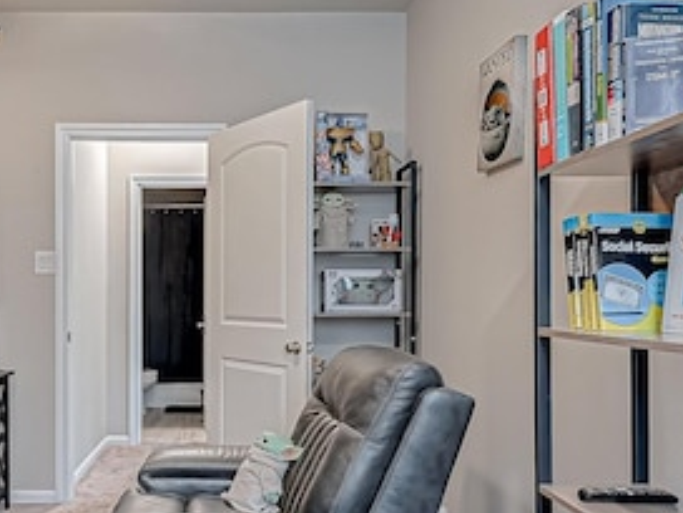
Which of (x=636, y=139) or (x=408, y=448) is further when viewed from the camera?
(x=408, y=448)

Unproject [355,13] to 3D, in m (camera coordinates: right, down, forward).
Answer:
(0.05, -1.28, 4.47)

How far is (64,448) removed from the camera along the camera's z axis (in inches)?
162

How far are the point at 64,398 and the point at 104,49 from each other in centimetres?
189

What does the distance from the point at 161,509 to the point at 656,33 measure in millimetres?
1743

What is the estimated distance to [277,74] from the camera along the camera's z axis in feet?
14.4

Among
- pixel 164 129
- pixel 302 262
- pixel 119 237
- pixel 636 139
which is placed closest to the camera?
pixel 636 139

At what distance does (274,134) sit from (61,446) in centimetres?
201

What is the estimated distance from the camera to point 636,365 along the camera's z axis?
1.87m

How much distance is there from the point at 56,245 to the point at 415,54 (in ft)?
6.94

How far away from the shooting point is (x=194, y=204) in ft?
24.1

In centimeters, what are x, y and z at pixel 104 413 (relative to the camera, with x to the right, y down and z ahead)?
(-179, 118, 579)

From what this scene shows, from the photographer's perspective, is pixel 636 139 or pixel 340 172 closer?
pixel 636 139

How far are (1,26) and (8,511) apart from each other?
2.58 metres

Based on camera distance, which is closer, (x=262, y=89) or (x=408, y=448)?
(x=408, y=448)

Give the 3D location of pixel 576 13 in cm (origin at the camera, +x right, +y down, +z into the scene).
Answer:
(43, -45, 165)

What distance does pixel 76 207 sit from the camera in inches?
187

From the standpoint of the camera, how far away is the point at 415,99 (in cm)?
428

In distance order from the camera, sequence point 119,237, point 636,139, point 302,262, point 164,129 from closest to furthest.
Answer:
point 636,139
point 302,262
point 164,129
point 119,237

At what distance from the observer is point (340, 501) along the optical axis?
6.39 feet

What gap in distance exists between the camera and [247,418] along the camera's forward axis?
12.9 ft

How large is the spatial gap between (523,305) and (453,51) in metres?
1.35

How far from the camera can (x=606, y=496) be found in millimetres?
1638
